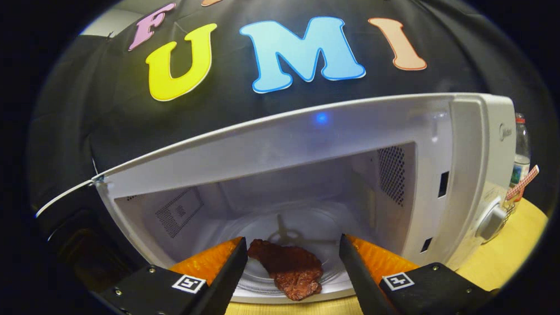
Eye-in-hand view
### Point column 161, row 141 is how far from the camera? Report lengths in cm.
approx. 51.6 centimetres

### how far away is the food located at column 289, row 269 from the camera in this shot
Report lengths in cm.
approx. 17.3 centimetres

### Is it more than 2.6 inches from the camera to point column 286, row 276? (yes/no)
yes

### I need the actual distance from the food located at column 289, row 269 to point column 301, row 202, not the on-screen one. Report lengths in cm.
approx. 15.9 centimetres

